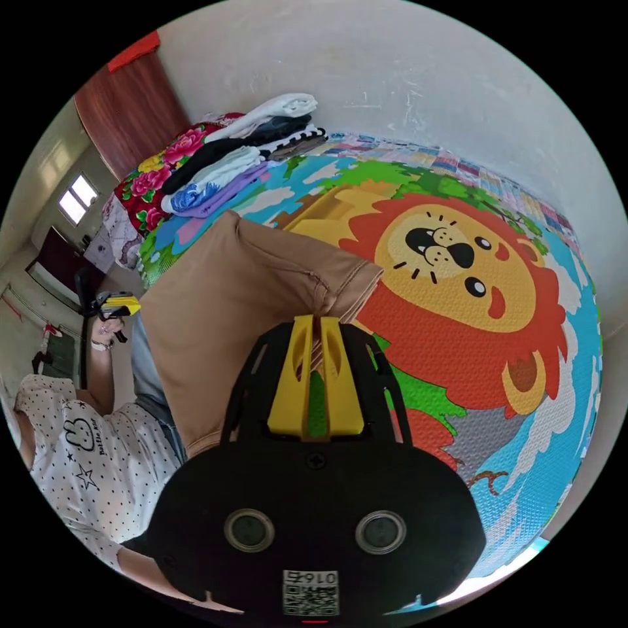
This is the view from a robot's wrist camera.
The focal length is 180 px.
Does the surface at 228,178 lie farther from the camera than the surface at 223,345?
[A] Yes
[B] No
A
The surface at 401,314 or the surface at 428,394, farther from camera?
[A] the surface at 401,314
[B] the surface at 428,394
A
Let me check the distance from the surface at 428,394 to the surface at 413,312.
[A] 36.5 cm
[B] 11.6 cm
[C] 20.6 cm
B
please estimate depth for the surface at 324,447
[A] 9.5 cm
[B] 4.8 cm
B
